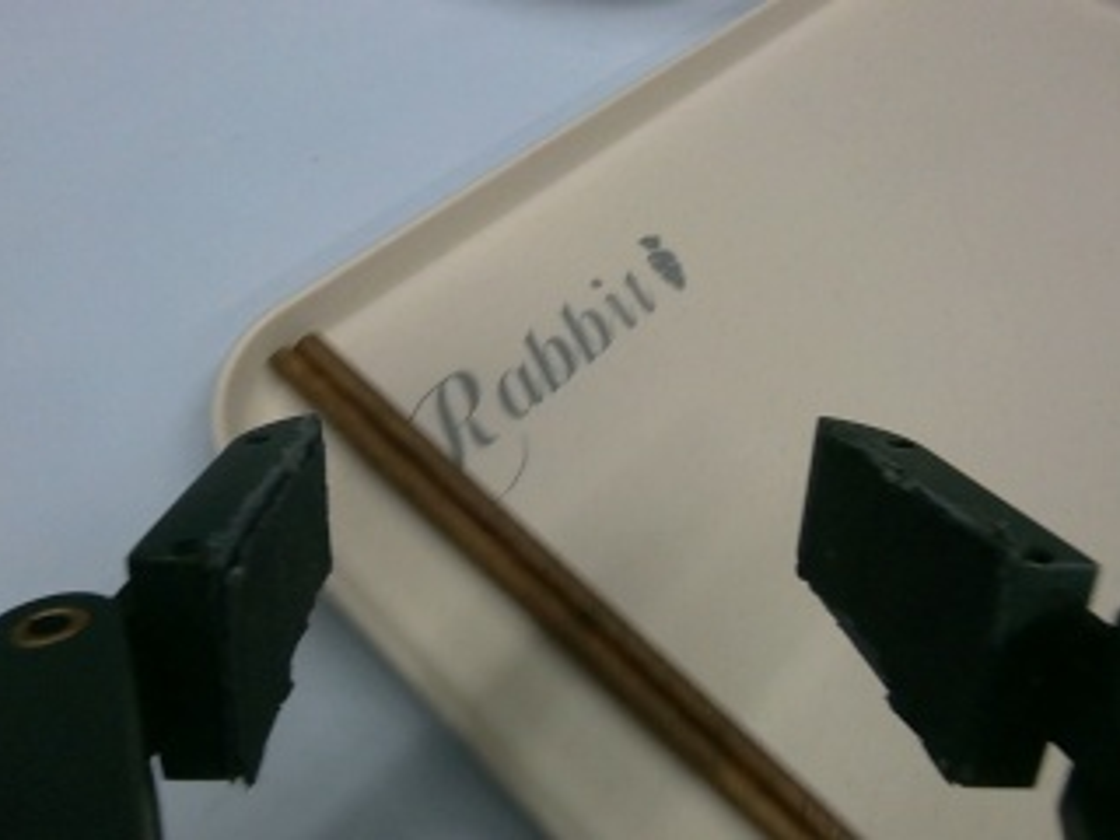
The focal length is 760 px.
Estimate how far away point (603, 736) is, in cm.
15.0
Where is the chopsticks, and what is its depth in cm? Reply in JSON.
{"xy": [530, 572], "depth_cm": 16.6}
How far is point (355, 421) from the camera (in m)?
0.182
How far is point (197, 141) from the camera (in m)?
0.233
